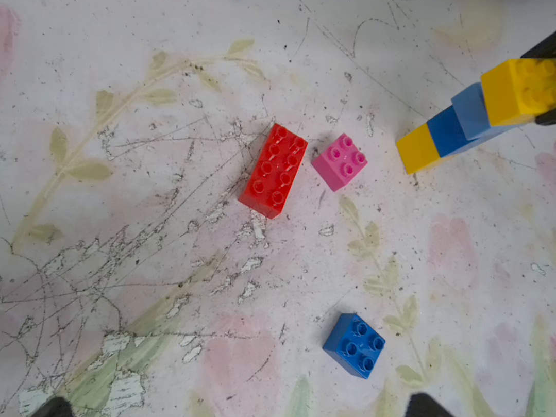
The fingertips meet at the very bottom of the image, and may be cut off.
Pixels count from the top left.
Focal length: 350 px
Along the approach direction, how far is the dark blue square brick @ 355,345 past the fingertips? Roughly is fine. About 0.12 meters along the axis.
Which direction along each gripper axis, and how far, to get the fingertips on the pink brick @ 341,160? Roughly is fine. Shift 0.08 meters right, 0.00 meters up and 0.21 meters forward.
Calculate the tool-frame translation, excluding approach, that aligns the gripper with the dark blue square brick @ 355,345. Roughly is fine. Aligning the claw with the dark blue square brick @ 355,345 in the gripper frame takes 0.08 meters right and 0.10 meters down.
